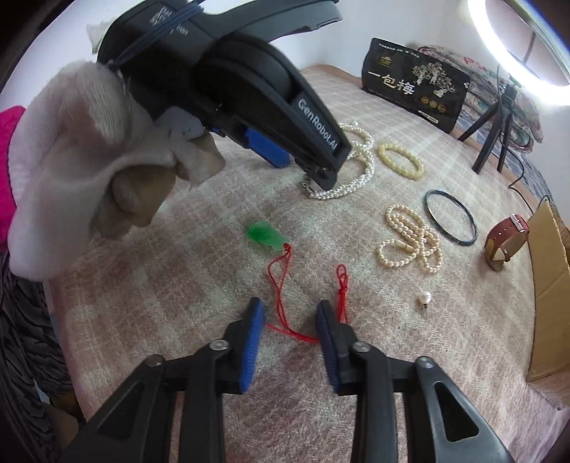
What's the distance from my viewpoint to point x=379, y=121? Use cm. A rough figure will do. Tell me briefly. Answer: The depth is 28 cm.
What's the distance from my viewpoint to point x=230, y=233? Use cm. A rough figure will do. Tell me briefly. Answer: The depth is 15 cm.
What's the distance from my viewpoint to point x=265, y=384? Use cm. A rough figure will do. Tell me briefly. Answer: The depth is 10 cm.
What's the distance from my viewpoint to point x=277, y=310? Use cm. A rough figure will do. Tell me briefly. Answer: The depth is 12 cm.
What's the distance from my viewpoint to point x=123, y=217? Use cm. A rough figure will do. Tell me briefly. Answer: The depth is 9 cm.
